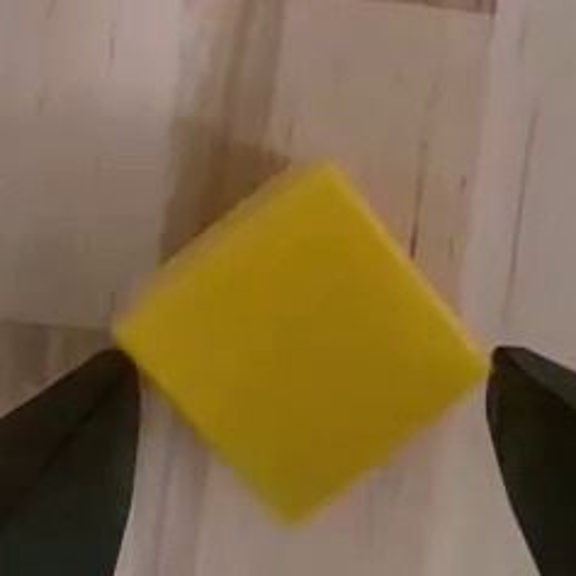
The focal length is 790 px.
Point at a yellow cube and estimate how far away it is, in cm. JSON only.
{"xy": [295, 336], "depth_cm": 8.5}
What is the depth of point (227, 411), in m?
0.086
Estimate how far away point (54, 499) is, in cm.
7.3
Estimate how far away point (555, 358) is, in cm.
11.8
